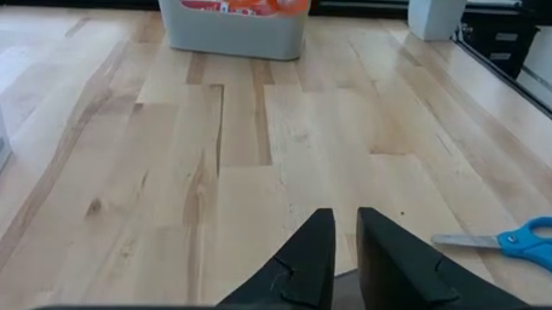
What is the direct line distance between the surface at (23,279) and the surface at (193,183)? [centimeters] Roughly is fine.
About 12 centimeters, straight-line.
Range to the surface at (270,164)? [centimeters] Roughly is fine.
Close to 33 centimeters.
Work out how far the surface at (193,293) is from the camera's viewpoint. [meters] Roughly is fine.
Roughly 0.22 meters from the viewpoint.
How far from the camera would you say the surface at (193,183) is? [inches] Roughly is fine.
Around 12 inches.
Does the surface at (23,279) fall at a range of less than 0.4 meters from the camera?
Yes.
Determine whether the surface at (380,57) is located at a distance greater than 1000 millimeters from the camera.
No.
